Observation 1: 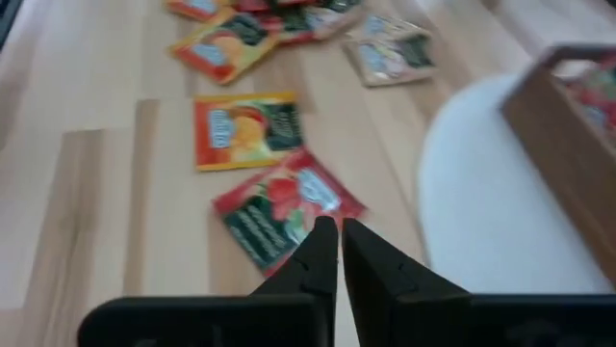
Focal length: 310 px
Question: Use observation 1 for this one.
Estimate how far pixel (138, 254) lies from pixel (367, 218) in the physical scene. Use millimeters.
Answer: approximately 131 millimeters

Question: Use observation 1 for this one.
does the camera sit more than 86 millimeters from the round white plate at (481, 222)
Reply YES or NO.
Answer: YES

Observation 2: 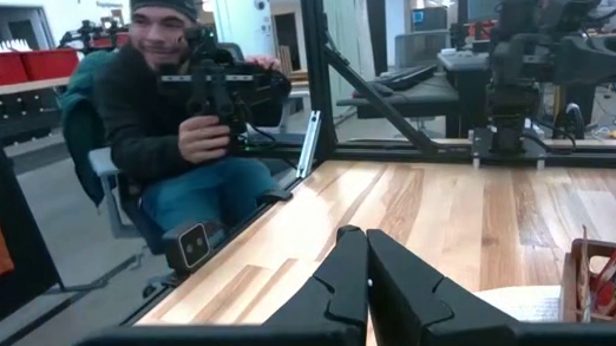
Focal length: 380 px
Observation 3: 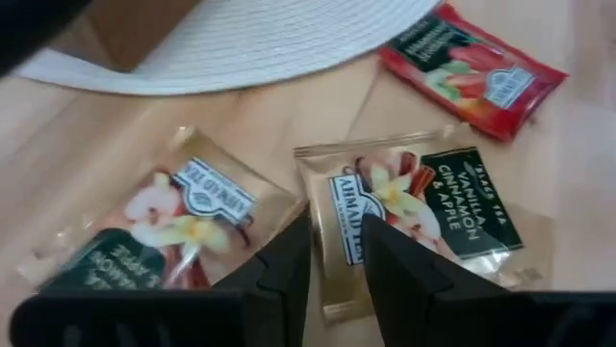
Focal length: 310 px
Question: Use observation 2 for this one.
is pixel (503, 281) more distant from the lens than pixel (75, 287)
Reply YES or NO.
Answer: NO

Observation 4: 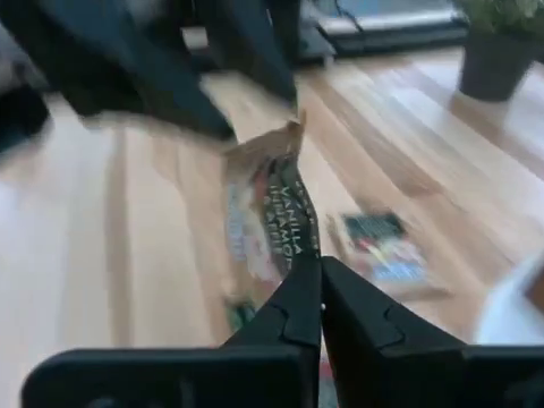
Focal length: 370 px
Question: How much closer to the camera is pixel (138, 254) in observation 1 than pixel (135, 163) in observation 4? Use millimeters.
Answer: 172 millimeters

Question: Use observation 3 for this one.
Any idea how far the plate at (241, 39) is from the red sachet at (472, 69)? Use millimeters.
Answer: approximately 122 millimeters

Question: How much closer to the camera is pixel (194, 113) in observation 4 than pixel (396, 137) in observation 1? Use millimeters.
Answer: 126 millimeters

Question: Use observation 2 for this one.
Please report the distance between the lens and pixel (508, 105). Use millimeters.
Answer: approximately 653 millimeters

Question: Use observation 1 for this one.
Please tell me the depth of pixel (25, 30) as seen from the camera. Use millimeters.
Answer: approximately 249 millimeters

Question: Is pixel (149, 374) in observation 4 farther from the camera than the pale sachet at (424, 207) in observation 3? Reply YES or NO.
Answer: NO

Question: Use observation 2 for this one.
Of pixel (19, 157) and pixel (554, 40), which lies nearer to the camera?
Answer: pixel (554, 40)

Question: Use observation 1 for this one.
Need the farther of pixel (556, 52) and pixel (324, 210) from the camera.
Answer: pixel (556, 52)

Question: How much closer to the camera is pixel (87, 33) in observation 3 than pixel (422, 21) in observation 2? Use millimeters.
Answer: 4080 millimeters

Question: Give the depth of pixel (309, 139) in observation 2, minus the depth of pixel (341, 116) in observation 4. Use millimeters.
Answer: 365 millimeters

